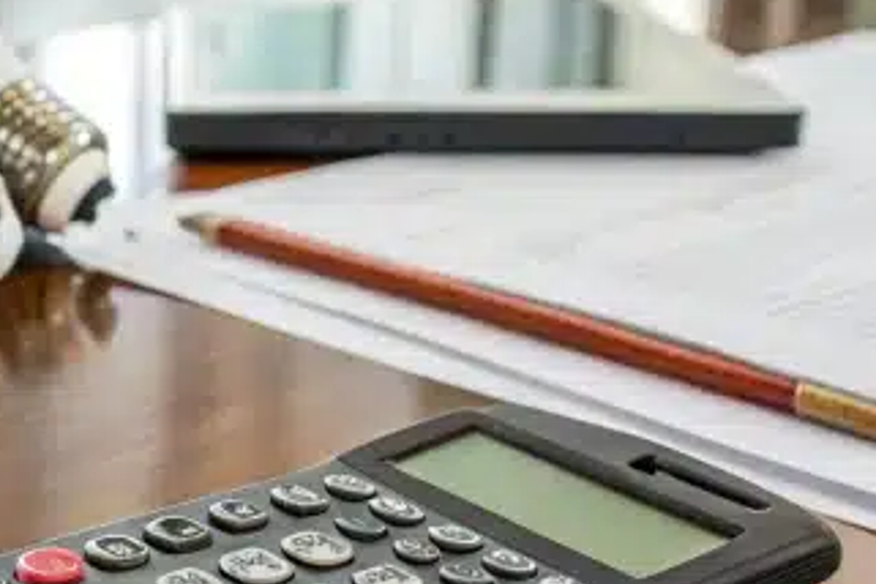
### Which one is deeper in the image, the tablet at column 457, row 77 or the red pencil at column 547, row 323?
The tablet

